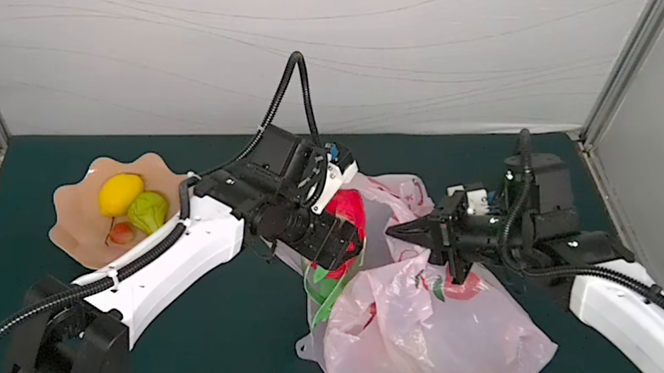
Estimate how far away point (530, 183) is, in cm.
65.4
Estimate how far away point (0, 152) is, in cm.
126.3
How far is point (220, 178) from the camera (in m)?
0.67
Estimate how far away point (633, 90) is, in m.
1.16
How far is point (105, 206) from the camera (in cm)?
107.3
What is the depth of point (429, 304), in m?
0.76
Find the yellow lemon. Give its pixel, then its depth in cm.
(114, 197), 108.4 cm
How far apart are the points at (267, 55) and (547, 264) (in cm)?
66.4
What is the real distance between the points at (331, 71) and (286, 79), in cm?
46.9
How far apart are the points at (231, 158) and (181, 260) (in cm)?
18.4
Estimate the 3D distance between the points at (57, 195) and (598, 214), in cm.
97.3
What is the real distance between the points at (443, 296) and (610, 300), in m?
0.25
